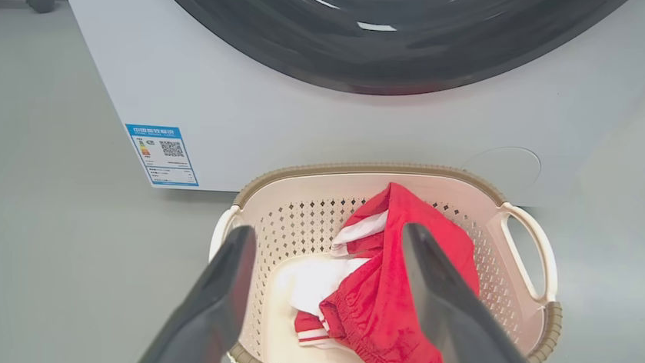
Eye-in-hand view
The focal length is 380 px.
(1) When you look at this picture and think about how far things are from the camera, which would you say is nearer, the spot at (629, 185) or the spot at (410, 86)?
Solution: spot at (410, 86)
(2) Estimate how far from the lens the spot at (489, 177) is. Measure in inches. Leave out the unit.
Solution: 18.6
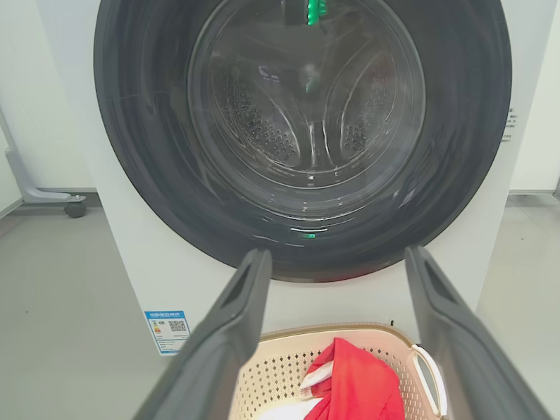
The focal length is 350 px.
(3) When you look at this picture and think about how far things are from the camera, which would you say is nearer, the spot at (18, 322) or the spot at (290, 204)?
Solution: spot at (290, 204)
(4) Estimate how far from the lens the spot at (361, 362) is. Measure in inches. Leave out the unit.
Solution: 18.6
